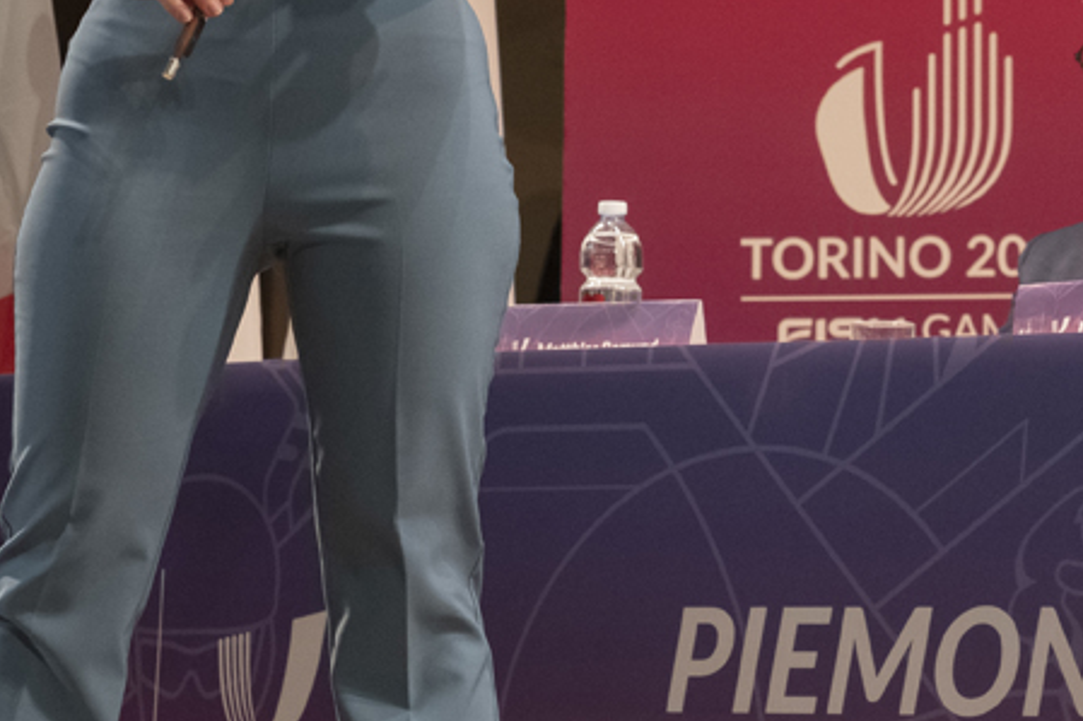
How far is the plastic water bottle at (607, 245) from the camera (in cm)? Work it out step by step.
Edge pixels: (611, 200), (610, 303)
Physical span ≈ 12.2 cm
Span in the image = sqrt((611 - 610)^2 + (303 - 200)^2) = 103 px
Focal length ≈ 6200 px
Depth = focal length * physical span / span in the image = 6200 * 12.2 / 103 = 734.4 cm
